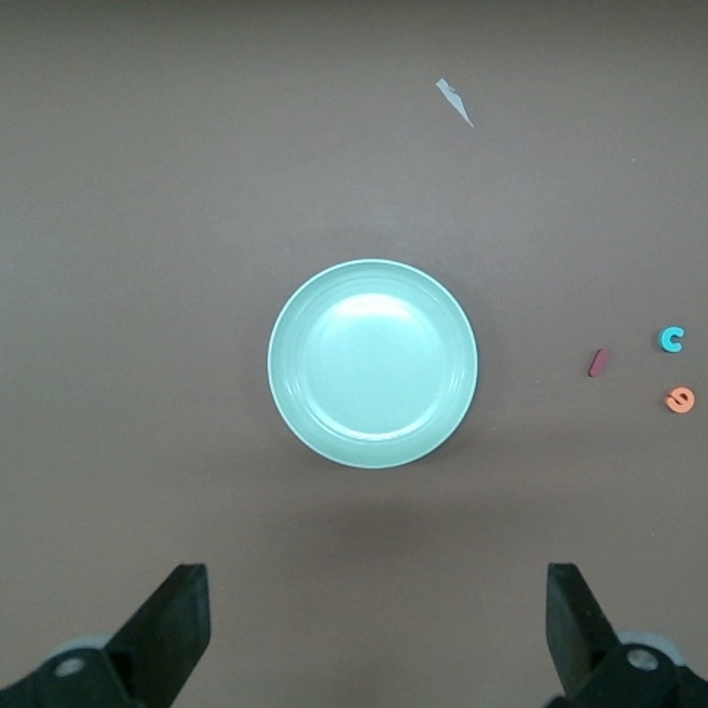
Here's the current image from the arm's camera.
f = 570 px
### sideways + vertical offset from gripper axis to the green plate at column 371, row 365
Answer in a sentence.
To face the green plate head-on, the hand should translate 0.033 meters to the left and 0.022 meters up.

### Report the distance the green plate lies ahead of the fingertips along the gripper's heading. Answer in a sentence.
In the gripper's forward direction, the gap from the tips to the green plate measures 0.397 meters.

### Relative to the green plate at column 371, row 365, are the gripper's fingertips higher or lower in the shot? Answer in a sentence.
The gripper's fingertips are lower in the shot.

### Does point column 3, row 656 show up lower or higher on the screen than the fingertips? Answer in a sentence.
In the picture, point column 3, row 656 appears lower than the fingertips.

